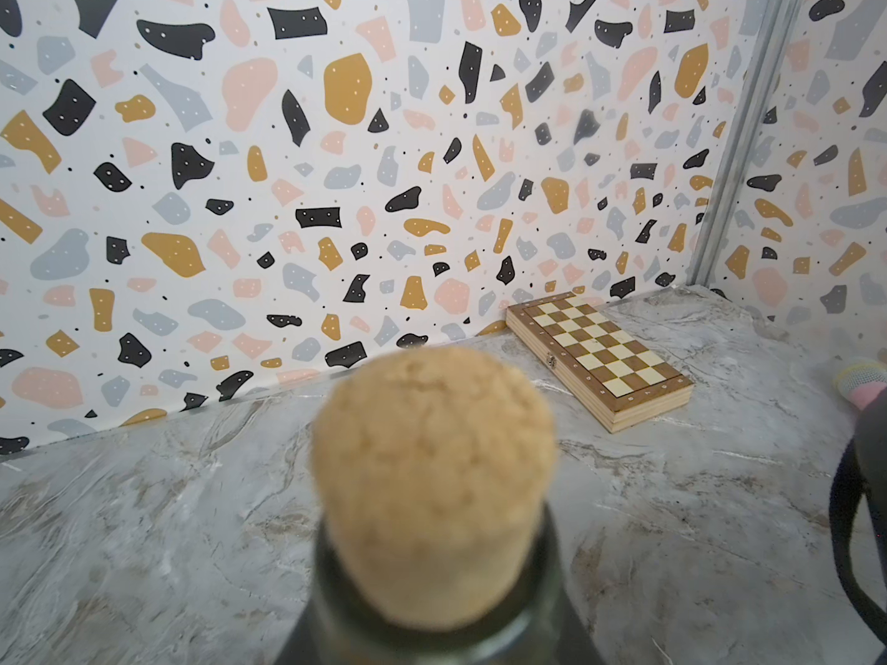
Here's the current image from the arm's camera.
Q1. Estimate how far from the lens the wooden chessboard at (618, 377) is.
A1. Estimated at 0.516 m.

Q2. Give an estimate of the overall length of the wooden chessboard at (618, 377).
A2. My estimate is 0.241 m.

